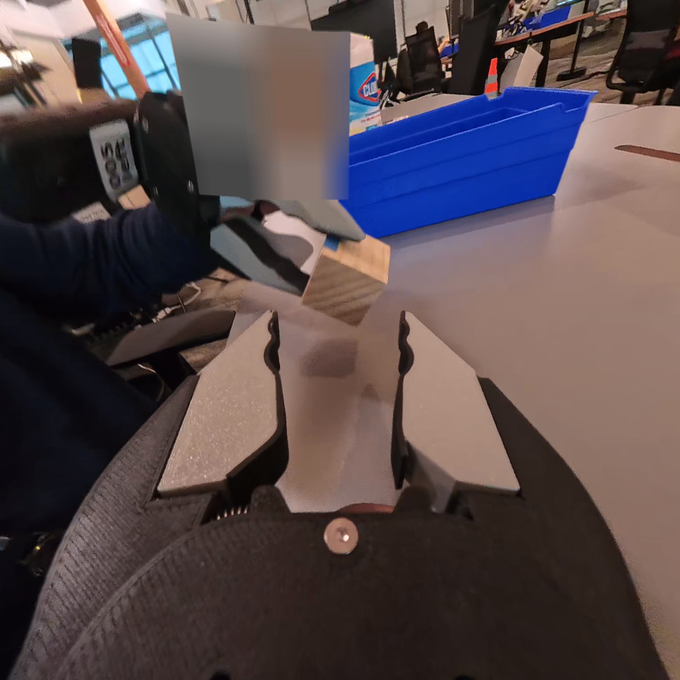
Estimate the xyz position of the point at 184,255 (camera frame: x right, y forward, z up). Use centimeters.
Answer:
(-18.0, 32.9, 9.8)

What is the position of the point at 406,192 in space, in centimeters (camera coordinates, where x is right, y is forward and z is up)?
(8.4, 36.2, 18.8)

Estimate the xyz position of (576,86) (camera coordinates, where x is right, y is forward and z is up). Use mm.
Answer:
(3197, 3853, 3422)

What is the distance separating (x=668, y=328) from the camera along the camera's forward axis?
0.20 m

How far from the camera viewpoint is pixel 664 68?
173.1 cm

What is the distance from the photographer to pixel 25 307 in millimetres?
302

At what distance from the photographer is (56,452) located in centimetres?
26.5

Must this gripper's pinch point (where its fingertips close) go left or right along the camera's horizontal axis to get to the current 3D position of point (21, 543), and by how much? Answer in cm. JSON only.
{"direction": "left", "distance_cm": 24.4}

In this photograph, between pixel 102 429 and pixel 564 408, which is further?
pixel 102 429

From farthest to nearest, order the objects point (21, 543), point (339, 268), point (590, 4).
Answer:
point (590, 4), point (21, 543), point (339, 268)

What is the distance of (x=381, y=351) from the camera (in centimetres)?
25.1

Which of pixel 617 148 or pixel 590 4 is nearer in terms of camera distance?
pixel 617 148

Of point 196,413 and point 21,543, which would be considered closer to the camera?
point 196,413

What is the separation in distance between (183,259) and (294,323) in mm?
154

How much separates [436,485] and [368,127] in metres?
0.83

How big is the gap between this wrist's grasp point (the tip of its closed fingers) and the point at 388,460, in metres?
0.10

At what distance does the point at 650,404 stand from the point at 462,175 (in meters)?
0.30

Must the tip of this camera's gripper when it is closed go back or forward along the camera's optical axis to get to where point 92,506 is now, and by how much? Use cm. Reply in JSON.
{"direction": "back", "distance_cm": 9.6}

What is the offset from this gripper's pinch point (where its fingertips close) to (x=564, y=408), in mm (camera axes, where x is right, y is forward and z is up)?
(139, 24, -57)

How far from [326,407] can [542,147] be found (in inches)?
15.13

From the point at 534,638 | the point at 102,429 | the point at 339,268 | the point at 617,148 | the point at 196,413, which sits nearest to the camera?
the point at 534,638

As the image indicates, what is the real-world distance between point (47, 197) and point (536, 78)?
5.08 meters

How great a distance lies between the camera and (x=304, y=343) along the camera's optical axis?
0.29 meters

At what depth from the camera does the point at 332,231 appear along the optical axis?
0.15m

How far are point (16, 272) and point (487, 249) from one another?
51.2 cm

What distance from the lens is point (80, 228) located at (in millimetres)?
349

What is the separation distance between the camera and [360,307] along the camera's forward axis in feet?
0.56
